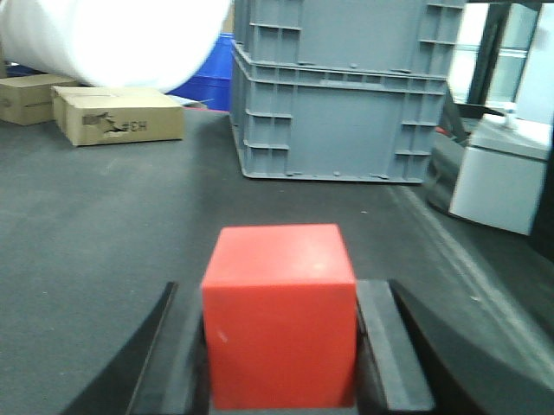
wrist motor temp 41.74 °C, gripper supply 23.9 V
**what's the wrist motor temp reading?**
The wrist motor temperature is 41.74 °C.

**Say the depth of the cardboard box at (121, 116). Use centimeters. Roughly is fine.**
around 98 centimetres

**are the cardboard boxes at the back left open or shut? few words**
They look shut

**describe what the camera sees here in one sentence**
A gripper is at a red block on a dark grey surface, with stacked grey plastic crates, cardboard boxes and a large white rounded object behind.

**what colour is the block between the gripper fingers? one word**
Red

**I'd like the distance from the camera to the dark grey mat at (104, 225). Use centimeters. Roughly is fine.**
around 65 centimetres

